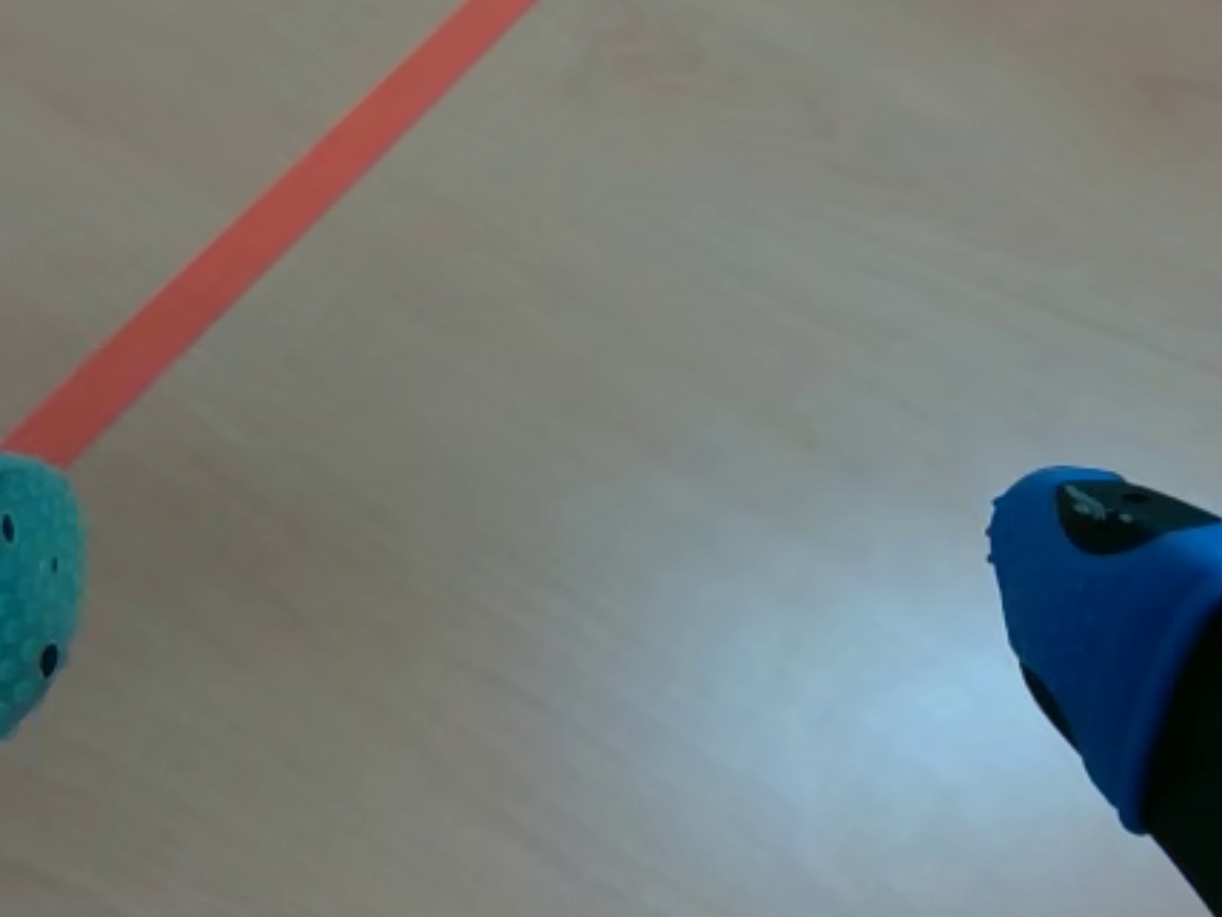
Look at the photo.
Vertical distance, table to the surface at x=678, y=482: 0.000 m.
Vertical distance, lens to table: 0.287 m.
